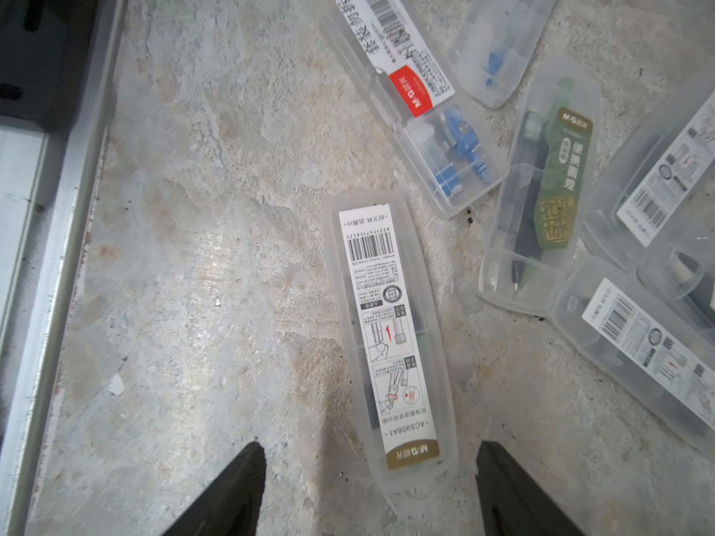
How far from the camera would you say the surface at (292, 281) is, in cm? around 15.3 centimeters
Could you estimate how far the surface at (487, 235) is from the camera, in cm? around 16.5 centimeters
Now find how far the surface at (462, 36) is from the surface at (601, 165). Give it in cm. around 11.2 centimeters
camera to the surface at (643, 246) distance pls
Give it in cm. around 17.0 centimeters
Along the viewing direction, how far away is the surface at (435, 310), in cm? around 15.8 centimeters
